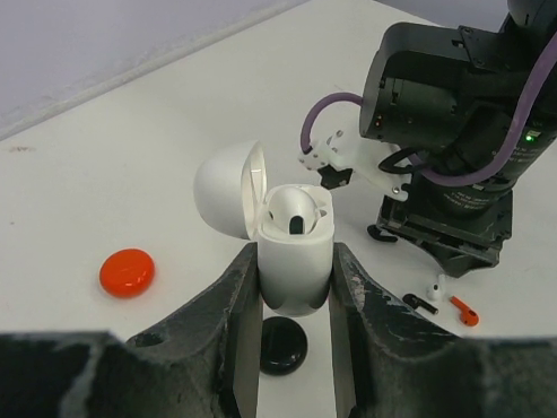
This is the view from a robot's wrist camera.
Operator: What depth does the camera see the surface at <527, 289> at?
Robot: I'd say 39.9 cm.
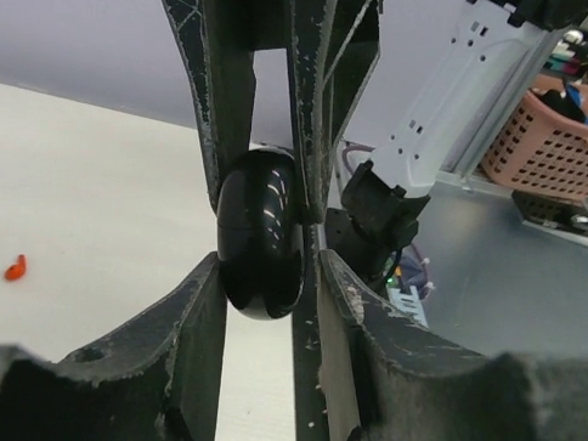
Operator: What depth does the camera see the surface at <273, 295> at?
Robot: I'd say 12.3 cm.
